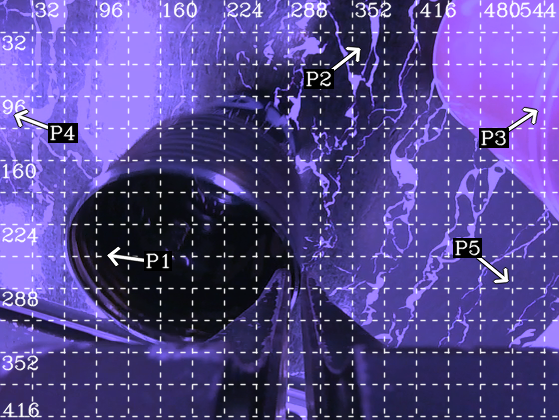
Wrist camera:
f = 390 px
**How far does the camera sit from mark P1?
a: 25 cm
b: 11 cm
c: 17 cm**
c

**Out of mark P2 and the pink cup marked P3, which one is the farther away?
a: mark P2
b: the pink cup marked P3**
a

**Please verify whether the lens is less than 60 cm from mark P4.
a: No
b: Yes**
b

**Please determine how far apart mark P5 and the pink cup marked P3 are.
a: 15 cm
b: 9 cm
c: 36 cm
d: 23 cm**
d

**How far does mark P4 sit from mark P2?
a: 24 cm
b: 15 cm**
a

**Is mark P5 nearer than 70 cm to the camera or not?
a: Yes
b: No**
a

